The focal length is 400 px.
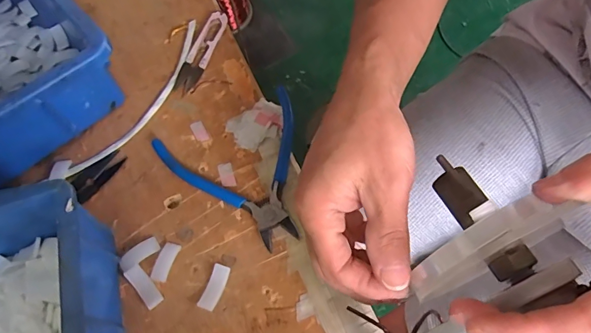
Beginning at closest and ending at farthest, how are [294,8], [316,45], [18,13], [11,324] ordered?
[11,324] < [18,13] < [316,45] < [294,8]

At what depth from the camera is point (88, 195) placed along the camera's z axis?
0.345 metres

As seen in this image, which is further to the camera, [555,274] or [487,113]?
[487,113]

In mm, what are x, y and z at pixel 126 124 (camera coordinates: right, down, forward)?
(-162, -40, 384)

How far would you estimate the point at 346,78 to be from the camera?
0.252 meters

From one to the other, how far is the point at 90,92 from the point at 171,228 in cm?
13.9

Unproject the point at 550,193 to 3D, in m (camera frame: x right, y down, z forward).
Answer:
(0.120, 0.013, 0.192)

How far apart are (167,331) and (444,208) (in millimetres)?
265

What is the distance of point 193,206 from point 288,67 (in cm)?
104.4

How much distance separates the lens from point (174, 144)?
0.364 metres

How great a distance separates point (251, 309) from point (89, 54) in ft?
0.768

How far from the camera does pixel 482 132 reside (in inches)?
14.74

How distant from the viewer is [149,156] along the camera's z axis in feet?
1.188

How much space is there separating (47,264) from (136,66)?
0.213m

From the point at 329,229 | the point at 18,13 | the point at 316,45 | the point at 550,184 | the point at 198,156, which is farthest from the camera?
the point at 316,45

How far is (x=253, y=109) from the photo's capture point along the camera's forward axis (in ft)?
1.216

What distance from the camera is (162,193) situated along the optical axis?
0.344 metres

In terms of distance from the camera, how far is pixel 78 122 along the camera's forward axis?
1.197 feet

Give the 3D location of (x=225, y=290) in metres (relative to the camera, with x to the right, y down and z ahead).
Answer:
(-0.052, 0.092, 0.301)

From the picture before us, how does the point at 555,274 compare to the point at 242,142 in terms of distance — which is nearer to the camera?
the point at 555,274

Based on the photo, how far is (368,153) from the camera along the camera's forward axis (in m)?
0.224

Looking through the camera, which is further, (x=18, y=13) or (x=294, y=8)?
(x=294, y=8)

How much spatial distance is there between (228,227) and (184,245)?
3.7cm
